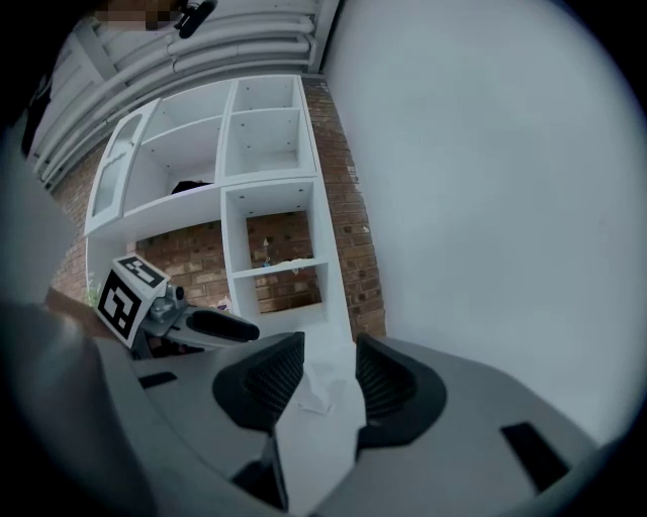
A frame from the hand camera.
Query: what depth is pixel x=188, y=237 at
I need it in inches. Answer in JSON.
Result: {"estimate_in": 22.7}
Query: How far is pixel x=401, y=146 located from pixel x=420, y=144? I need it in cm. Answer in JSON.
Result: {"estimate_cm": 8.7}
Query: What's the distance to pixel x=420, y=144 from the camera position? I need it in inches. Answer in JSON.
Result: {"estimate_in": 14.8}
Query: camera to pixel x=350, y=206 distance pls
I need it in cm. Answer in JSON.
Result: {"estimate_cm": 76.8}
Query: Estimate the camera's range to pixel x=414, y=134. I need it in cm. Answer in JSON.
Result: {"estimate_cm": 37.7}
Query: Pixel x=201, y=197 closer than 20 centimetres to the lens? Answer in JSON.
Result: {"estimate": false}
